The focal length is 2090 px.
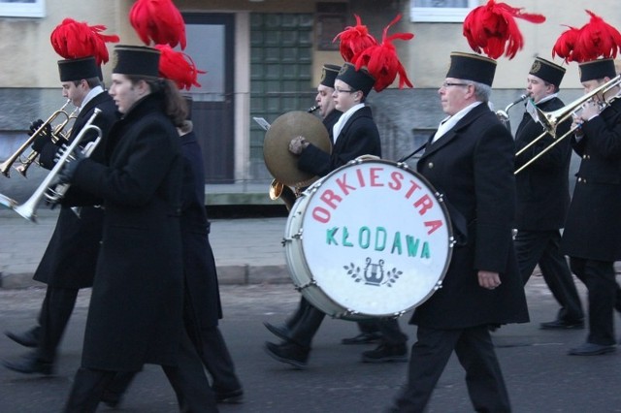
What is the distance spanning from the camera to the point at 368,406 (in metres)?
10.8

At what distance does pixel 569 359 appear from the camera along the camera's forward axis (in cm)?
1254

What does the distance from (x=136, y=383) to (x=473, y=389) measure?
268 cm

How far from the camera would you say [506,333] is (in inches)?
552

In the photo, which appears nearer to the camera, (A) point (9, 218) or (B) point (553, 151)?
(B) point (553, 151)

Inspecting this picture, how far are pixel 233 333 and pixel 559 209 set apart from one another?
2337 millimetres

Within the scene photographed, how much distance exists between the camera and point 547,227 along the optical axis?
13880 millimetres

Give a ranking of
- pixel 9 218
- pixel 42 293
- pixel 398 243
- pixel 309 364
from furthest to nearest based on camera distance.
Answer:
pixel 9 218
pixel 42 293
pixel 309 364
pixel 398 243

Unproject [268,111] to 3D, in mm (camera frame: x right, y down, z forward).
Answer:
(-507, -1135, 25141)

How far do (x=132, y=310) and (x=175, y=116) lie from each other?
0.89 m

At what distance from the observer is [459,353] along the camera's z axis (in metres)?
9.45

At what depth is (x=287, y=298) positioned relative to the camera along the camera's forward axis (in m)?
16.7

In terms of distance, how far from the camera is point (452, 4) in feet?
83.9

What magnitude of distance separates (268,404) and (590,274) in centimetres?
280

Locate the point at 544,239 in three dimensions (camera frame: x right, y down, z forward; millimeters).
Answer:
(1570, 224, 14036)

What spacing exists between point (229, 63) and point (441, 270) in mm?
16605

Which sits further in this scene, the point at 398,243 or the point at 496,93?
the point at 496,93

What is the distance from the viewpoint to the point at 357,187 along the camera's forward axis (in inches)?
357

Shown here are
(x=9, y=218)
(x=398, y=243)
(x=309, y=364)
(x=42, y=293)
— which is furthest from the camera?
(x=9, y=218)

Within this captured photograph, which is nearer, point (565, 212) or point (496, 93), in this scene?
point (565, 212)

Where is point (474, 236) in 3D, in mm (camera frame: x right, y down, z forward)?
(726, 131, 9246)

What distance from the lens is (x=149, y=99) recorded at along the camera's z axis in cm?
891

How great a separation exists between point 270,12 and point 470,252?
16.3 meters
